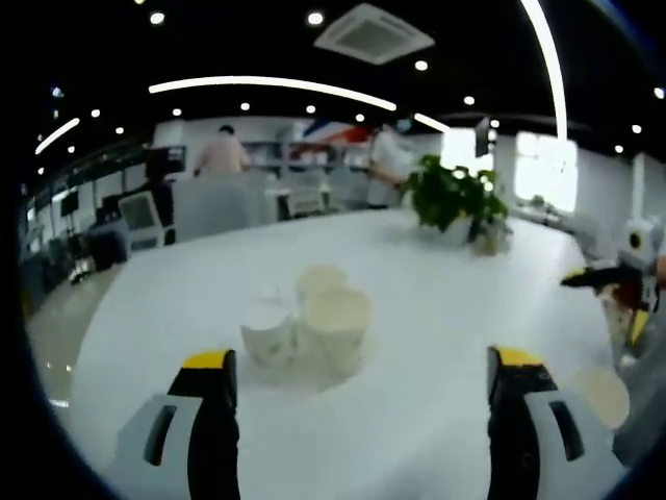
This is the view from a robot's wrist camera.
Operator: What's the distance from my viewpoint to the spot at (424, 318)?
A: 52.0 inches B: 13.6 inches C: 26.6 inches D: 101.8 inches
Robot: B
Operator: Next: the spot at (262, 166) or the spot at (444, 371), which is closer to the camera?
A: the spot at (444, 371) B: the spot at (262, 166)
Robot: A
Operator: Is the spot at (352, 402) set back farther from the camera than the spot at (244, 231)?
A: No B: Yes
Robot: A
Operator: How far off is the spot at (233, 118) from whoever took this picture?
A: 246.2 inches B: 144.3 inches
Robot: B
Operator: At what distance from the camera does the spot at (207, 152) appear?
A: 66.0 inches B: 93.5 inches
Robot: A
Operator: What is the true 3D distance from the spot at (444, 371) to the spot at (233, 118)?
A: 318.5 inches B: 215.4 inches C: 145.7 inches D: 470.8 inches
Robot: B
Operator: How far is the spot at (424, 318) from the spot at (244, 231)?
A: 31.1 inches B: 18.8 inches C: 11.4 inches
Robot: A
